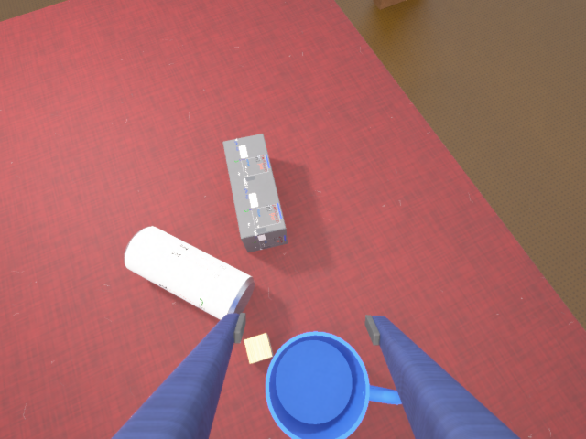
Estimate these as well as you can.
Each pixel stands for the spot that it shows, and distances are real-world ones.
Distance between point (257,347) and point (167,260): 12.7cm
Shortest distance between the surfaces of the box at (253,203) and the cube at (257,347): 9.5cm
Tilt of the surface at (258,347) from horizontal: 0 deg
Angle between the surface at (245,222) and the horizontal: 0 deg
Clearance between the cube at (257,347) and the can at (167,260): 2.1cm
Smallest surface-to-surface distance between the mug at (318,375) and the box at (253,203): 10.7cm
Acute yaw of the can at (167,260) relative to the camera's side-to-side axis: 27 deg
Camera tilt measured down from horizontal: 68 deg
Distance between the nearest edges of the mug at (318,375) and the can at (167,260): 5.7cm
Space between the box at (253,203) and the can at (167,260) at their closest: 2.6cm
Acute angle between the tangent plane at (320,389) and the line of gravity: 90 deg
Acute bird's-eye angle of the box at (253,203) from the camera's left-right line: 77 deg
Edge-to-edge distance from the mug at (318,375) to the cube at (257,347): 0.5cm
